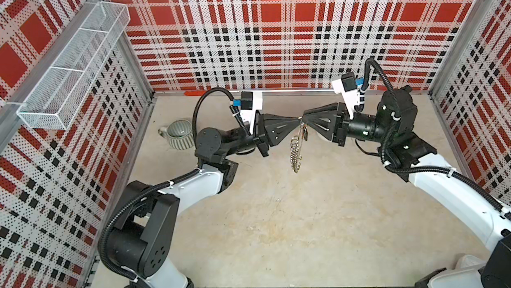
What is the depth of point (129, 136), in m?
1.149
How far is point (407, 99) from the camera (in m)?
0.582
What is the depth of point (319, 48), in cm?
115.5
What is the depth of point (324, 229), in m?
0.888
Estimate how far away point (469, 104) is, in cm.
106.1
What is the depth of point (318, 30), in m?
1.087
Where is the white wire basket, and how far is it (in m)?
(106, 24), 0.919 m
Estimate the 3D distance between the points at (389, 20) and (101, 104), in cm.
100.7
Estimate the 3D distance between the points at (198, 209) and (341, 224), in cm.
43.6
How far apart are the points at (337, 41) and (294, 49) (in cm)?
16.1
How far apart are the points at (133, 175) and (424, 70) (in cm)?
115.5
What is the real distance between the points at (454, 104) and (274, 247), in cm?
85.7
